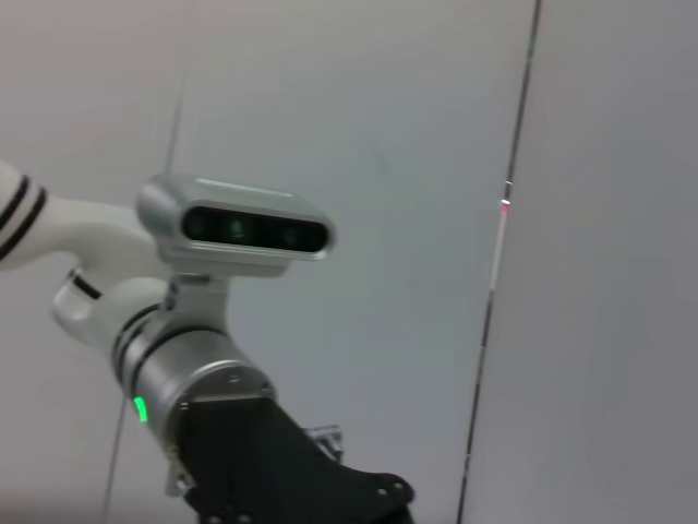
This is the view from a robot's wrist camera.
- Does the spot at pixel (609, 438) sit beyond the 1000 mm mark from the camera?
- no
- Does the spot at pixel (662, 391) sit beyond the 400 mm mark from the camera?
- yes
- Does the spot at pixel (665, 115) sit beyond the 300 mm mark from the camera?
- yes
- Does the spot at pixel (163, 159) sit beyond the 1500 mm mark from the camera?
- no
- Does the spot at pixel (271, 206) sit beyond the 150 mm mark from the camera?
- yes
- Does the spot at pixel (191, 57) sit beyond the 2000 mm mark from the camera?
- no
